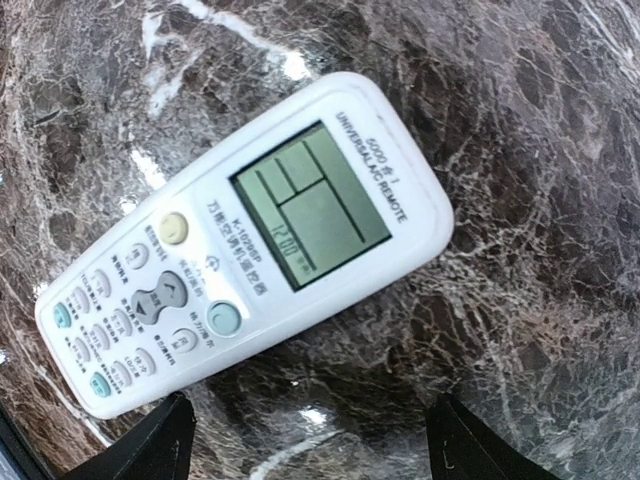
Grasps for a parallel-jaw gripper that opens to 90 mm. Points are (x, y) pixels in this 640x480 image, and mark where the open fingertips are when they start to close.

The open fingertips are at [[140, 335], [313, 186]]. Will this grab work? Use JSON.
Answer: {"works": false, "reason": "too_narrow"}

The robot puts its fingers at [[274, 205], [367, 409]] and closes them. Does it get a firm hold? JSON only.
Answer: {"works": false, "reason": "finger_hits_object"}

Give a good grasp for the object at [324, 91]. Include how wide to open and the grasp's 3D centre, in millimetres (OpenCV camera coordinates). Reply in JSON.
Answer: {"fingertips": [[153, 171], [271, 376]], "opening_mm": 71, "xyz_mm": [-30, 10, 96]}

